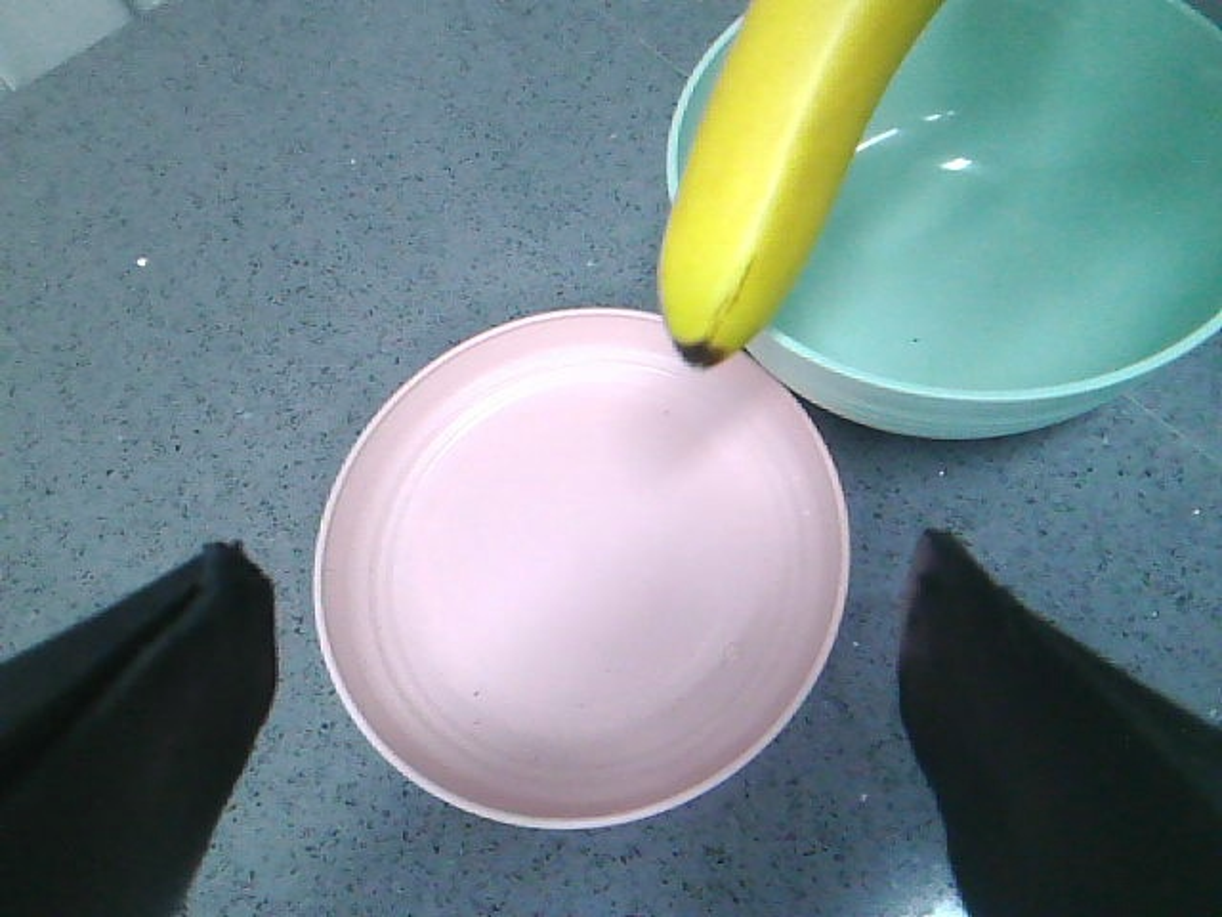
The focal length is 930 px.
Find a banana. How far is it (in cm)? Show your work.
Location: (812, 65)
Opposite edges: (702, 122), (836, 192)
Apparent size = √((836 − 702)² + (192 − 122)²) = 151 px
Physical size ≈ 3.8 cm
Depth = focal length × physical size ÷ apparent size = 930 × 3.8 ÷ 151 = 23.4 cm
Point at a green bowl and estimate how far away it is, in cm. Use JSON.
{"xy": [1016, 258], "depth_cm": 38.6}
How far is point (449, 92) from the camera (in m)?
0.498
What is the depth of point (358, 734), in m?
0.344
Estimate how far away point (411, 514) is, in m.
0.377
